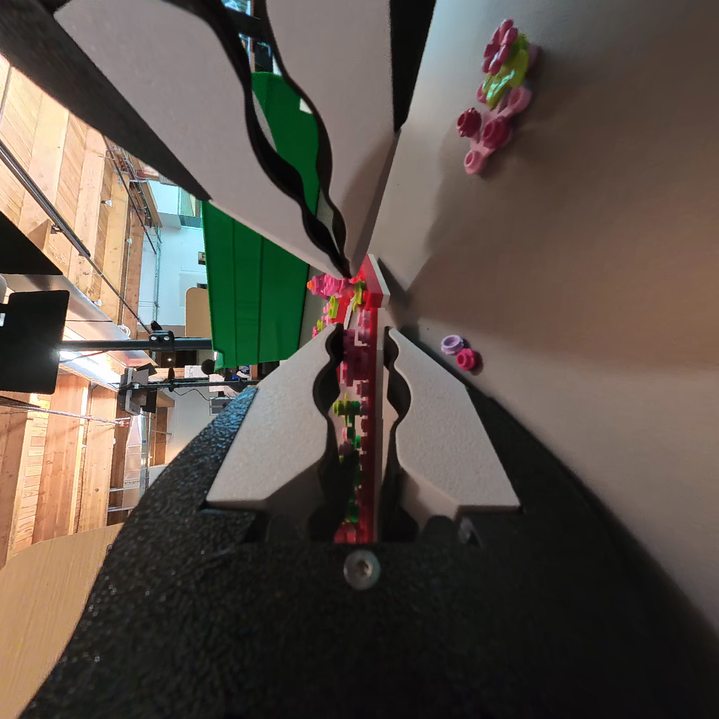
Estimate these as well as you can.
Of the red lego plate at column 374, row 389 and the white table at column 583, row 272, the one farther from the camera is the red lego plate.
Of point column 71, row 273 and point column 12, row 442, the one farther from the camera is point column 71, row 273.
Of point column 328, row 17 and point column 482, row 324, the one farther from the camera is point column 482, row 324.
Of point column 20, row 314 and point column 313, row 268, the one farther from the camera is point column 20, row 314.
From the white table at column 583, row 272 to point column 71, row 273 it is 652.3 cm.
